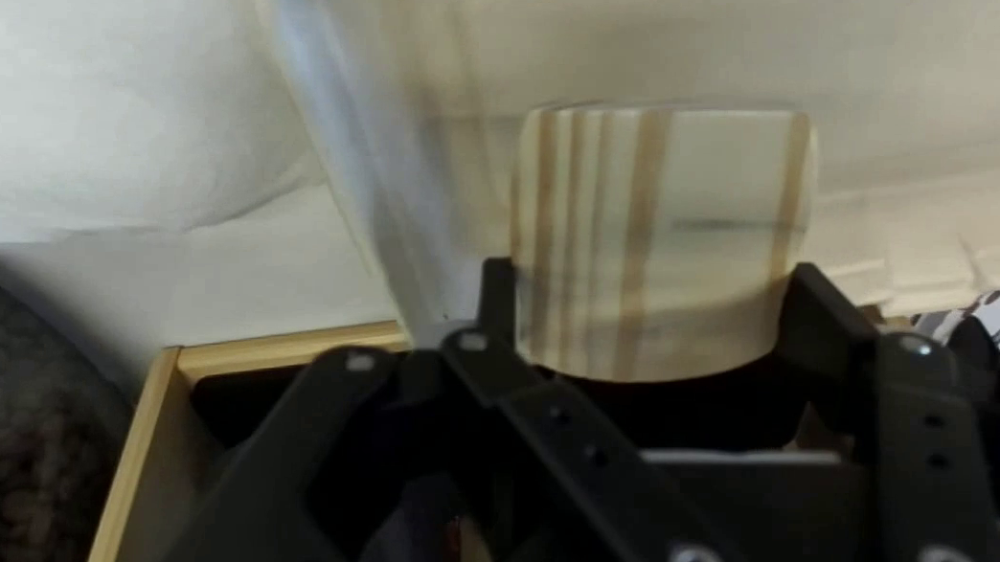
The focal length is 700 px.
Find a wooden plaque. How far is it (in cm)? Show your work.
Pixel: (666, 216)
Edge pixels: (511, 244), (801, 244)
Apparent size = 801 - 511 = 290 px
Real size ≈ 6.5 cm
Depth = focal length · real size / apparent size = 700 · 6.5 / 290 = 15.7 cm
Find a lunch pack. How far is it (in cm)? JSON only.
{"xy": [855, 24], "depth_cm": 18.5}
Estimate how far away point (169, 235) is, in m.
0.21
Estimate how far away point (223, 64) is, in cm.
16.8
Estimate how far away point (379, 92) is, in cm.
17.4
